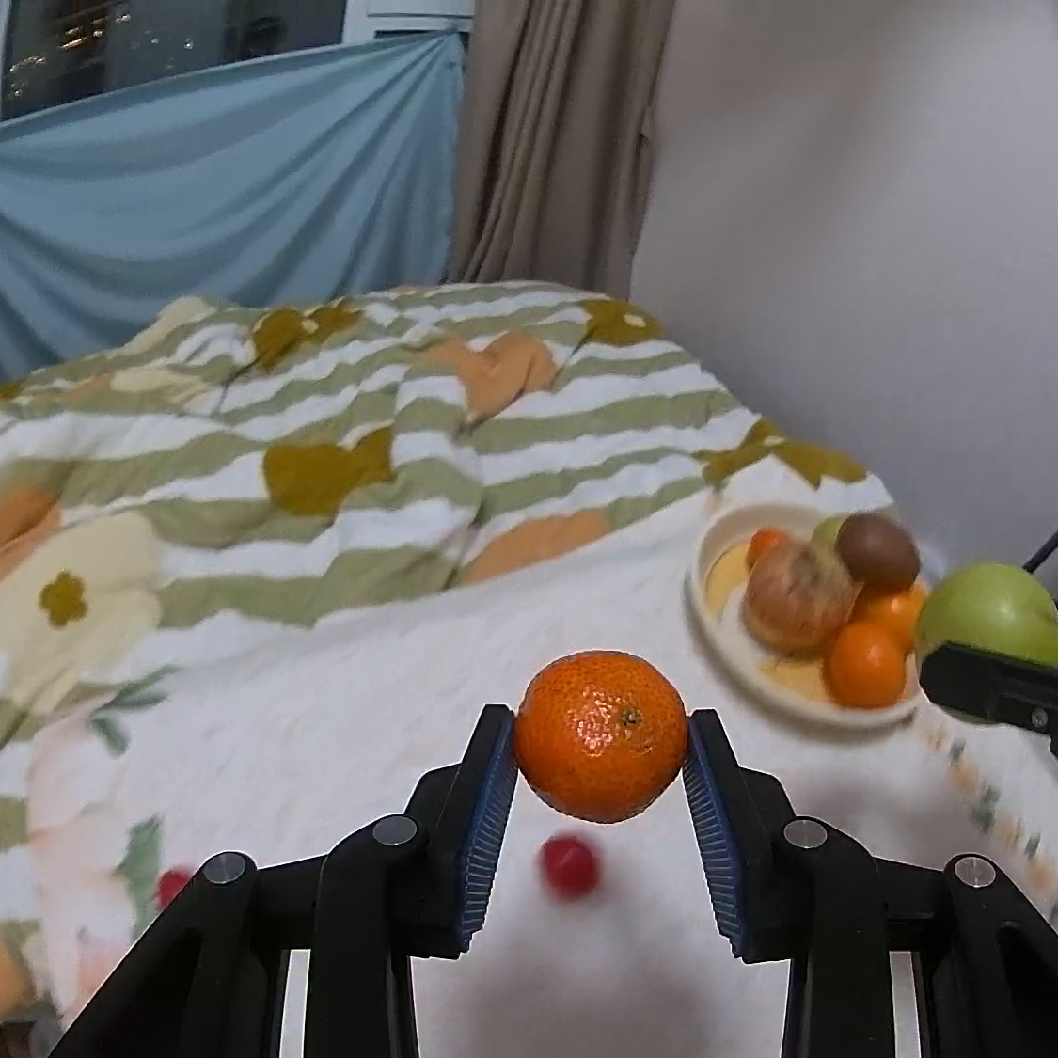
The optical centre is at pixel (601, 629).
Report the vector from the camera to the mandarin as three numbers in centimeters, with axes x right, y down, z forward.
(0.0, 2.9, 10.3)

